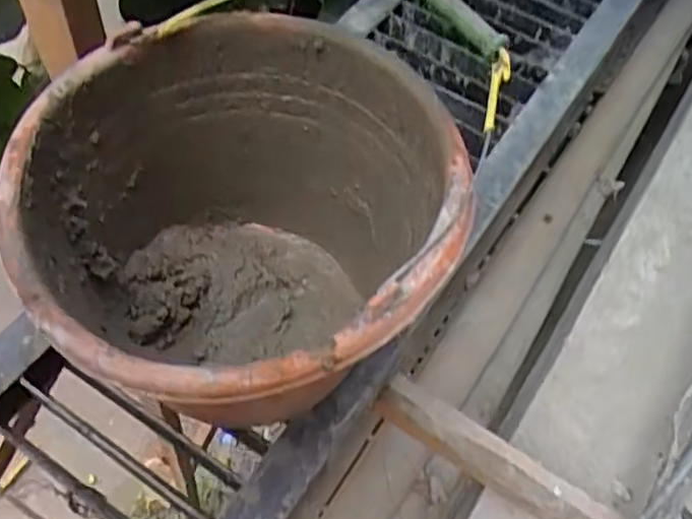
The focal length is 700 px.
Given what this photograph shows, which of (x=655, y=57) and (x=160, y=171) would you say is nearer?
(x=160, y=171)

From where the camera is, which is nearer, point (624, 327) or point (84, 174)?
point (84, 174)

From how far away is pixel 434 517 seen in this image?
0.823m

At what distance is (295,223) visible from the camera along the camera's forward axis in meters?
0.633

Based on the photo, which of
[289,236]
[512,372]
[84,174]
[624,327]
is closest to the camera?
[84,174]

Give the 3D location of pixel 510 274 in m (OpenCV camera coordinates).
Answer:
(0.243, 0.023, 1.053)

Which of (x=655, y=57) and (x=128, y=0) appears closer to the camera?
(x=128, y=0)

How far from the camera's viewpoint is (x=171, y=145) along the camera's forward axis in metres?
0.592

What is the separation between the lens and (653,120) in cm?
124.6

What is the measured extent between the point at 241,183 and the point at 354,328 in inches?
11.16

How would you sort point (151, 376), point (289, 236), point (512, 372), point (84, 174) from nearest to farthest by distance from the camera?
1. point (151, 376)
2. point (84, 174)
3. point (289, 236)
4. point (512, 372)

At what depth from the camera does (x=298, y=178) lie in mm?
581

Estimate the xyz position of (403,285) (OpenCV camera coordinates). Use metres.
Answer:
(0.030, 0.014, 0.368)

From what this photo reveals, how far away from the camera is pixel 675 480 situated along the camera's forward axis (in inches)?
20.76

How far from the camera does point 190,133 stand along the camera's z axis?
565mm

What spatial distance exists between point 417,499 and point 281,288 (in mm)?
393

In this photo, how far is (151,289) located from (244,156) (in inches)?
5.23

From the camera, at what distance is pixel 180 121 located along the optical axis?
1.821ft

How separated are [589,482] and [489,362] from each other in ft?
0.884

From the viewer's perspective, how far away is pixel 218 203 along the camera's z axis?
62.4cm

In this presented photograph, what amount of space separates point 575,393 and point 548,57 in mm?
378

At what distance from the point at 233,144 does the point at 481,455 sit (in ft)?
1.140

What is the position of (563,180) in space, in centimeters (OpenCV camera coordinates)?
(34.5, -12.6, 113.9)
